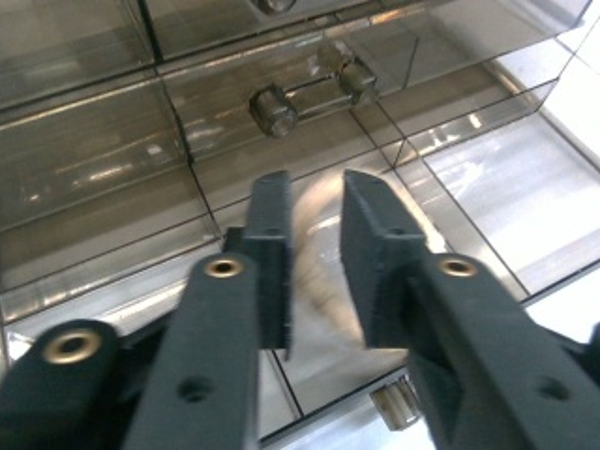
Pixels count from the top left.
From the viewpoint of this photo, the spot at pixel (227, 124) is 4 in away.
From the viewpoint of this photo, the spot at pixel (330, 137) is 7 in away.
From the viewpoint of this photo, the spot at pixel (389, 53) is 5 in away.
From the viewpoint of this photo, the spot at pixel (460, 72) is 8 in away.
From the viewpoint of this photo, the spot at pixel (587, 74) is 8 in away.
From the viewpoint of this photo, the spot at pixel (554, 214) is 6 in away.
